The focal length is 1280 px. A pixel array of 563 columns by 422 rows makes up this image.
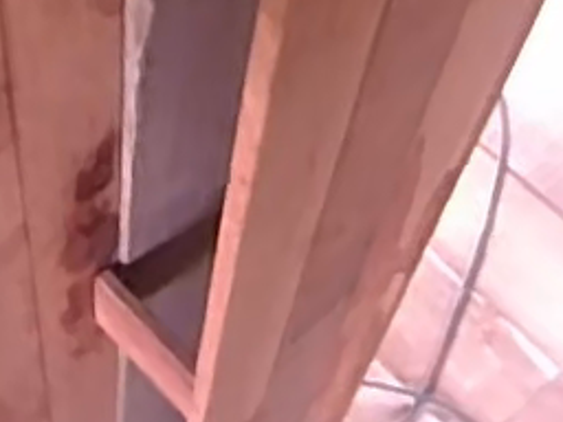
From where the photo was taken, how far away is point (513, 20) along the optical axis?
25.22 inches

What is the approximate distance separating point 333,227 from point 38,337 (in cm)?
21.9

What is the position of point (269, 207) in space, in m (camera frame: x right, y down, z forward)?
(-0.005, -0.001, 0.550)

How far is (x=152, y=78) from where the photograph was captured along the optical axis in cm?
63.5

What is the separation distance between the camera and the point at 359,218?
2.266 feet

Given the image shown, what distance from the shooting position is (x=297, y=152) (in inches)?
20.92

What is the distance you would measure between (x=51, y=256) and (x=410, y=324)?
3.434 feet

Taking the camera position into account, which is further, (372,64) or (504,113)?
(504,113)

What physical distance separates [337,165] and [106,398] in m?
0.417

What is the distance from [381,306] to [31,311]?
0.880 feet

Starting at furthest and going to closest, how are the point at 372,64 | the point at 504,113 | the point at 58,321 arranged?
the point at 504,113, the point at 58,321, the point at 372,64

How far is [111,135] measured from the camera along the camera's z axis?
656 mm

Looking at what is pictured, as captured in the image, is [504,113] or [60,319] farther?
[504,113]

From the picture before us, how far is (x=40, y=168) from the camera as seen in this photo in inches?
24.66

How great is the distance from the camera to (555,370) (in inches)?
65.80

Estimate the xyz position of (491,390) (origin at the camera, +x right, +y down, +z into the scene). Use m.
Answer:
(0.260, 0.226, 1.664)

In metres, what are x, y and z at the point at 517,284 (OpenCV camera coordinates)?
(0.306, 0.098, 1.757)

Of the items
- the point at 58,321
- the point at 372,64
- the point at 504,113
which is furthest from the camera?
the point at 504,113

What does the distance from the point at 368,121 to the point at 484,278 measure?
3.974ft

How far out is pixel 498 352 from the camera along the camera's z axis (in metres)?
1.696

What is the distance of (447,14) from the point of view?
559 mm

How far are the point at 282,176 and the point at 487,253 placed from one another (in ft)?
4.218
